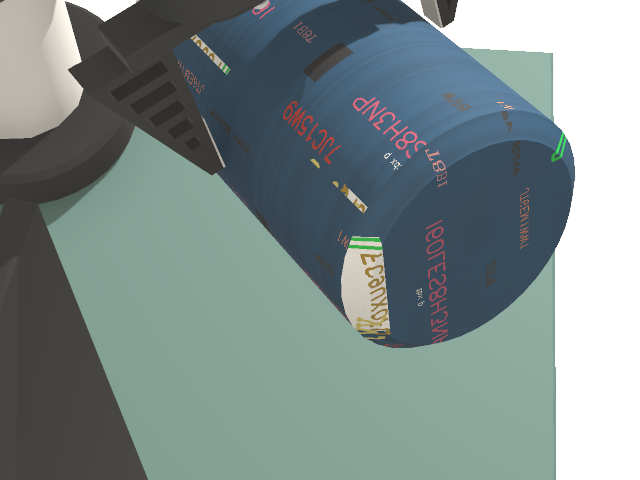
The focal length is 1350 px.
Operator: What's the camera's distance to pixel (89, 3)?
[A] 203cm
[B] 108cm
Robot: [A]
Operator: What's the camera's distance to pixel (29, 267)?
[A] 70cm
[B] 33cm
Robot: [B]
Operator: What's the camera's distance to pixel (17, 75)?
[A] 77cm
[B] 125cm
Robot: [A]
